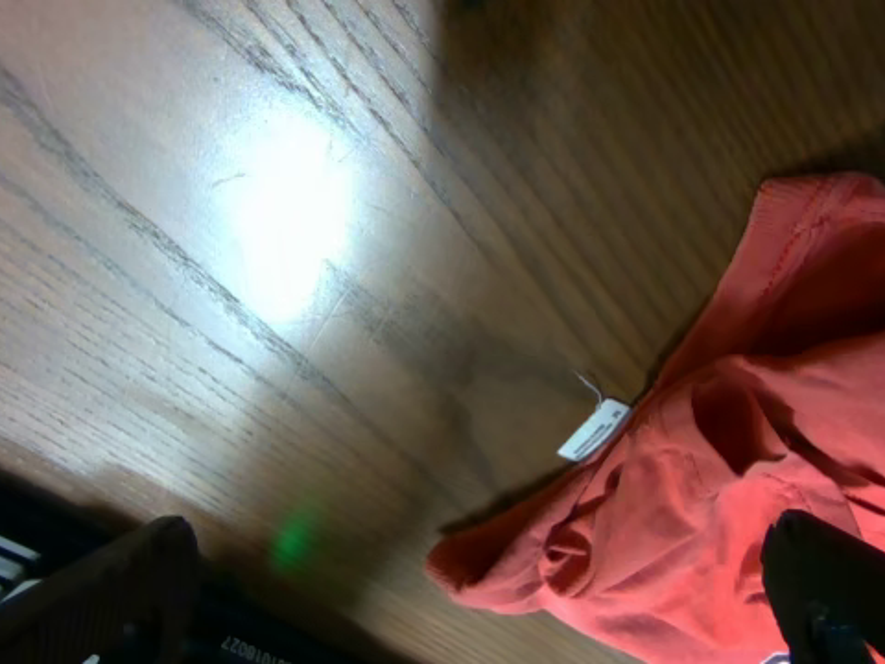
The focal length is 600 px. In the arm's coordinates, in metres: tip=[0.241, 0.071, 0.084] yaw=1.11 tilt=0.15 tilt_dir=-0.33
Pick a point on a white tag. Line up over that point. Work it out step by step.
White tag: pixel (611, 414)
Where the gripper would land: (474, 260)
Error right in the image ≈ 0.049 m
Error up in the image ≈ -0.061 m
Image right, in the arm's axes = (cos(yaw), sin(yaw)) = (cos(1.11), sin(1.11)) = (0.445, 0.896)
Image up, in the arm's axes = (-sin(yaw), cos(yaw)) = (-0.896, 0.445)
Move = error right * image right + error up * image up = 0.049 * (0.445, 0.896) + (-0.061) * (-0.896, 0.445) = (0.076, 0.017) m
New position = tip + move = (0.241, 0.071) + (0.076, 0.017) = (0.317, 0.088) m
Length of the move = sqrt(0.076^2 + 0.017^2) = 0.078 m
Lined up before moving (within 0.02 m)? 0.078 >= 0.02, so no
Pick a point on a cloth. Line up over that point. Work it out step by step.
Cloth: pixel (852, 403)
Where the gripper would land: (474, 260)
Error right in the image ≈ 0.111 m
Error up in the image ≈ -0.032 m
Image right, in the arm's axes = (cos(yaw), sin(yaw)) = (cos(1.11), sin(1.11)) = (0.445, 0.896)
Image up, in the arm's axes = (-sin(yaw), cos(yaw)) = (-0.896, 0.445)
Move = error right * image right + error up * image up = 0.111 * (0.445, 0.896) + (-0.032) * (-0.896, 0.445) = (0.078, 0.085) m
New position = tip + move = (0.241, 0.071) + (0.078, 0.085) = (0.319, 0.156) m
Length of the move = sqrt(0.078^2 + 0.085^2) = 0.115 m
Lined up before moving (within 0.02 m)? 0.115 >= 0.02, so no
